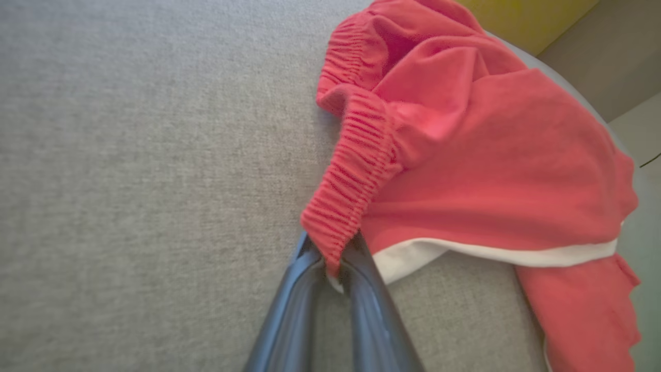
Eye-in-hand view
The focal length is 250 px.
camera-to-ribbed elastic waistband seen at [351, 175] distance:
8.7 cm
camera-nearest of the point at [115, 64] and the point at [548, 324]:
the point at [115, 64]
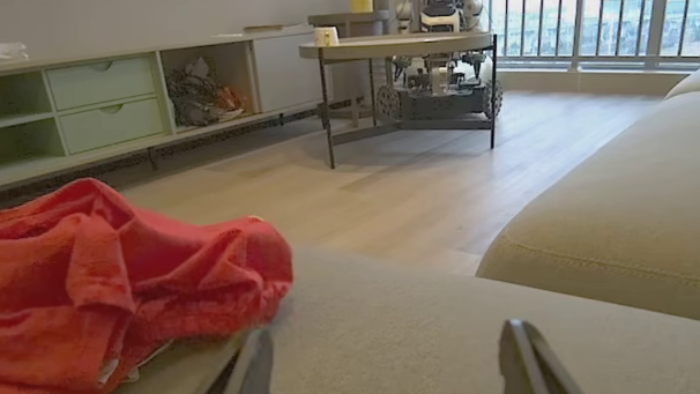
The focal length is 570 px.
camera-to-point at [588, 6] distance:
382.0 cm
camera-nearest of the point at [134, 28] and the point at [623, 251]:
the point at [623, 251]
